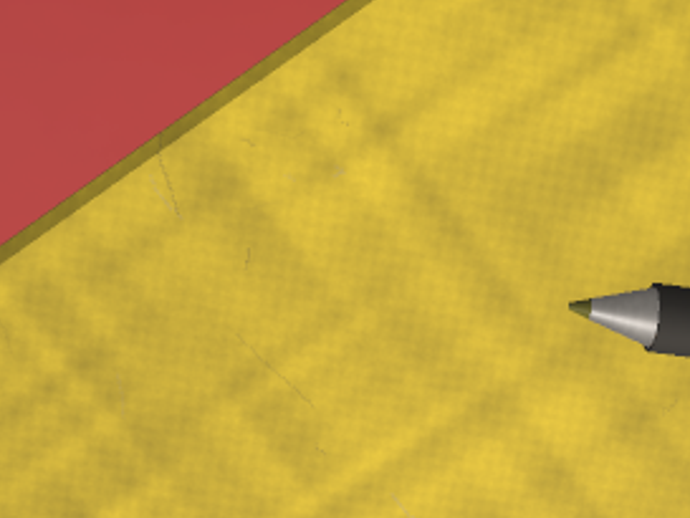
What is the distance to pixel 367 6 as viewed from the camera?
0.471 feet

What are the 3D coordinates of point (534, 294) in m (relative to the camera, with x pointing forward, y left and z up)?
(0.154, -0.027, -0.005)

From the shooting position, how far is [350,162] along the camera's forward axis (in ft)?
0.49

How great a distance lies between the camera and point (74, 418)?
16.4cm

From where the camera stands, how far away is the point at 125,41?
39.76 inches

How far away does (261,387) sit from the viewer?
0.16m

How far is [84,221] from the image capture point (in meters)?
0.15

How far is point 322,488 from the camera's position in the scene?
165 mm

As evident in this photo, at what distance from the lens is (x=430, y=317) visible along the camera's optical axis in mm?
156

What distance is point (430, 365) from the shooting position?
0.16m
